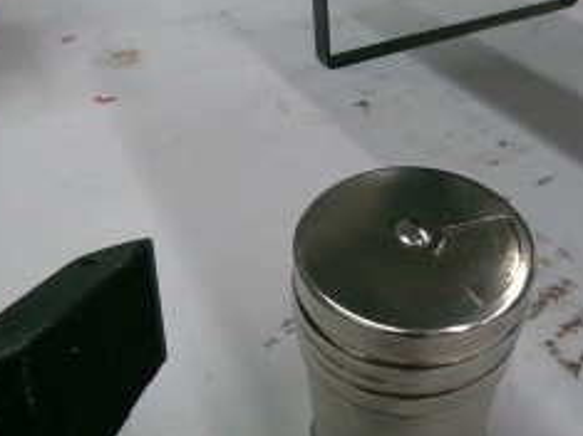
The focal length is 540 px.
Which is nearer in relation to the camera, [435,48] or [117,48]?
[435,48]

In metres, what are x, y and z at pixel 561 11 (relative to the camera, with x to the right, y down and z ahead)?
(0.193, -0.149, 0.364)

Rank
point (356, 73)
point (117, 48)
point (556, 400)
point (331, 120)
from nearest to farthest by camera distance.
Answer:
point (556, 400) → point (331, 120) → point (356, 73) → point (117, 48)

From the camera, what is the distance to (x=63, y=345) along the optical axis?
7.1cm

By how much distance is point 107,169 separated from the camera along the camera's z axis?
0.825 ft

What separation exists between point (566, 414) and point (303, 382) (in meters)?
0.075

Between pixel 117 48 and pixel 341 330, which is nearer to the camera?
pixel 341 330

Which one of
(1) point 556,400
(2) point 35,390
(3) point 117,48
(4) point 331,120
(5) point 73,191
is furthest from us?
(3) point 117,48

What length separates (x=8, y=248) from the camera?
217 mm

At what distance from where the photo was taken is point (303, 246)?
8.9 centimetres

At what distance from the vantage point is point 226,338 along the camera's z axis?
17.4 centimetres

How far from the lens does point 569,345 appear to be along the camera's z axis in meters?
0.156

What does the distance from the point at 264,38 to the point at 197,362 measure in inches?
9.63

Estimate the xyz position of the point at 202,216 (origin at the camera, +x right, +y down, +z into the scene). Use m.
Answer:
(-0.034, 0.000, 0.221)

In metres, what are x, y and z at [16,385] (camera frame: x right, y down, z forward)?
(-0.030, 0.018, 0.063)

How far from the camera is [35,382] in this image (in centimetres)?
6.6

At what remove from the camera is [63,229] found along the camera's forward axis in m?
0.223

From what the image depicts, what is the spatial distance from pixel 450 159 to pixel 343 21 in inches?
6.86

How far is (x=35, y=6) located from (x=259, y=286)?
342 millimetres

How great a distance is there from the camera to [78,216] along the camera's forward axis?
22.8cm

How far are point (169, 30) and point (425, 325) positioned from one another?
342 millimetres

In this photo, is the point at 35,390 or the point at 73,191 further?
the point at 73,191

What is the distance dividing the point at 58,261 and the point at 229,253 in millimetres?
62
